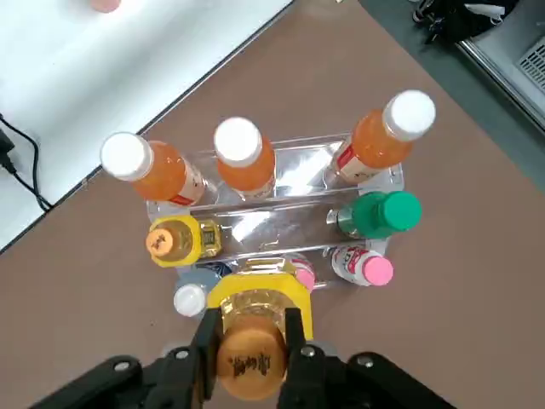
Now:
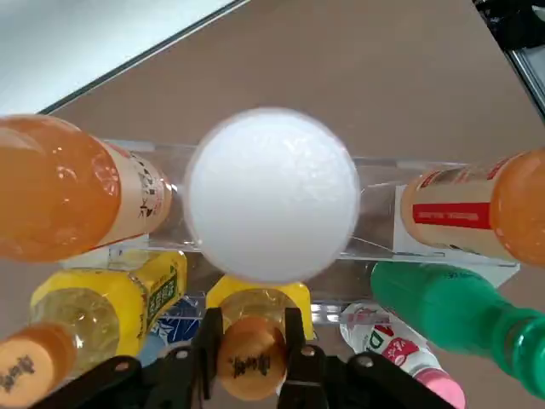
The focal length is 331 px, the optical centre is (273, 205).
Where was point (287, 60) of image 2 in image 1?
[262, 92]
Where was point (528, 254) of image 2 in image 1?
[370, 162]
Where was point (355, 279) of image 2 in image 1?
[334, 228]
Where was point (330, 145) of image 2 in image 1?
[248, 123]
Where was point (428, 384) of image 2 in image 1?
[369, 262]
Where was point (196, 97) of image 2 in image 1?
[206, 128]
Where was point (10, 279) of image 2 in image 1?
[106, 269]
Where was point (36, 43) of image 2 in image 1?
[100, 114]
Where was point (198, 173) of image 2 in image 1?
[217, 136]
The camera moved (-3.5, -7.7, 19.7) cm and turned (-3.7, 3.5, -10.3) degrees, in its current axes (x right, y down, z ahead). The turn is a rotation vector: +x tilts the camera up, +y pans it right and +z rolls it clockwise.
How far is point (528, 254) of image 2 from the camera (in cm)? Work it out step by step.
Same point in image 1: (370, 162)
Lens distortion: small
Corrected for the turn = (370, 162) rotated by (3.7, -3.5, 10.3) degrees = (357, 157)
Disparity in x = 357 - 528 = -171 px
Pixels from centre = 357 - 273 = 84 px
Depth = (focal length × move right - pixels from centre × move ahead) / disparity = (331 × (-3.5) - 84 × 19.7) / (-171) = (-1158.5 - 1654.8) / (-171) = -2813.3 / (-171) = 16.5 cm
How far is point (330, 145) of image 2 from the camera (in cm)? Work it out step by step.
Same point in image 1: (248, 123)
Lens distortion: small
Corrected for the turn = (248, 123) rotated by (3.7, -3.5, 10.3) degrees = (244, 94)
Disparity in x = 244 - 330 = -86 px
Pixels from centre = 244 - 273 = -29 px
Depth = (focal length × move right - pixels from centre × move ahead) / disparity = (331 × (-3.5) - (-29) × 19.7) / (-86) = (-1158.5 - (-571.3)) / (-86) = -587.2 / (-86) = 6.8 cm
